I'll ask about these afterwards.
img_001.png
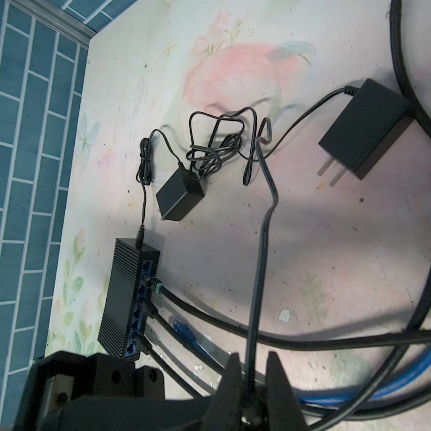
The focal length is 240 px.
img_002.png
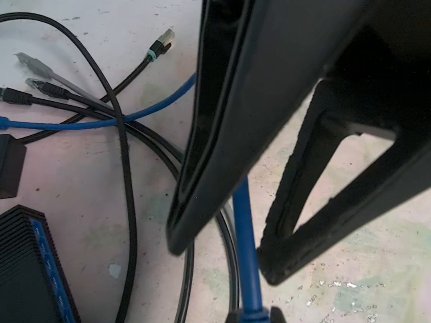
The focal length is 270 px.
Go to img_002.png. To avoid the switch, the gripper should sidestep right.
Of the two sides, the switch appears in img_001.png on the left.
